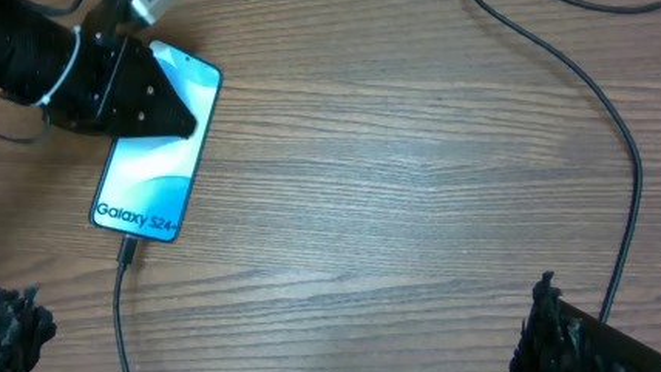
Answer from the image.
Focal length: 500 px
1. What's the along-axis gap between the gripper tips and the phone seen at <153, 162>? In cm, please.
30.0
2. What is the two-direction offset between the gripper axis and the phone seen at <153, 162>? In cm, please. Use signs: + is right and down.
-11.1, 12.3
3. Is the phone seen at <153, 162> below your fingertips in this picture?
no
